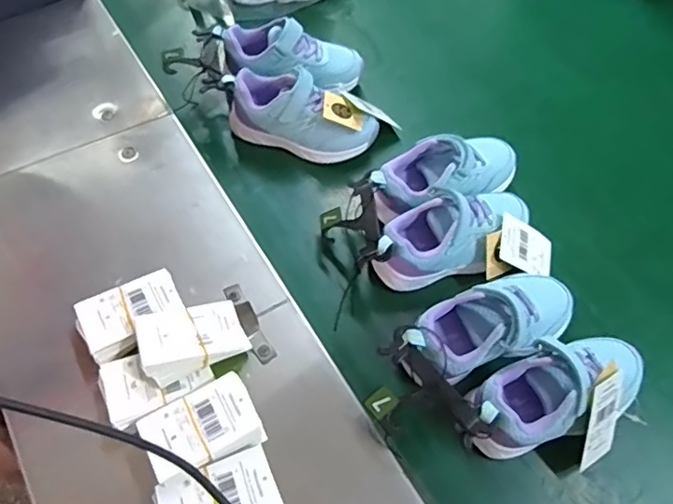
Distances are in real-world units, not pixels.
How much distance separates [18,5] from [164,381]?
53.1 centimetres

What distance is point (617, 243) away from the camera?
595mm

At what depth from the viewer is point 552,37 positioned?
0.745 metres

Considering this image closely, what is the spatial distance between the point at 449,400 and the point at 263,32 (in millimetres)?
461

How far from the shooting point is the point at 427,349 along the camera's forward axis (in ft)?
1.475

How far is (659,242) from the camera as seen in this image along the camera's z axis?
0.595m

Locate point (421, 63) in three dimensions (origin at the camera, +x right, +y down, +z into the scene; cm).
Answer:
(11.1, -24.8, 72.0)

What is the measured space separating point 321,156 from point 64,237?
27.1 centimetres

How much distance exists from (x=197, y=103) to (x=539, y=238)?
411mm

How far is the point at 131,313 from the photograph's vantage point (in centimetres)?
45.1

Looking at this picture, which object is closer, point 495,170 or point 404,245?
point 404,245

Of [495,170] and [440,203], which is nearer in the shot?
[440,203]

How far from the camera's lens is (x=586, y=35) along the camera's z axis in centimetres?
75.0

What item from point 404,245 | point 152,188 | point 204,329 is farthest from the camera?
point 152,188

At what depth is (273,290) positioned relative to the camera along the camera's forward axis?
49.6cm

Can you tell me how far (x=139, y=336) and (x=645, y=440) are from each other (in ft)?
1.420

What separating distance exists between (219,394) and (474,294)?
22.3 centimetres

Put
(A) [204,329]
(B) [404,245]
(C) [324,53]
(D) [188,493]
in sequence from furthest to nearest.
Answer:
(C) [324,53] > (B) [404,245] > (A) [204,329] > (D) [188,493]

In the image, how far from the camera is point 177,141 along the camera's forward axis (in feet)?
1.902

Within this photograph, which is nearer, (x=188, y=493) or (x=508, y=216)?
(x=188, y=493)

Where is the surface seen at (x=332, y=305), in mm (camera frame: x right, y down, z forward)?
(-4, 51, 522)

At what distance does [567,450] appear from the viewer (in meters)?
0.457

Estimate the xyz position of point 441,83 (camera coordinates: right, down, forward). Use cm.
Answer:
(13.4, -21.5, 70.0)
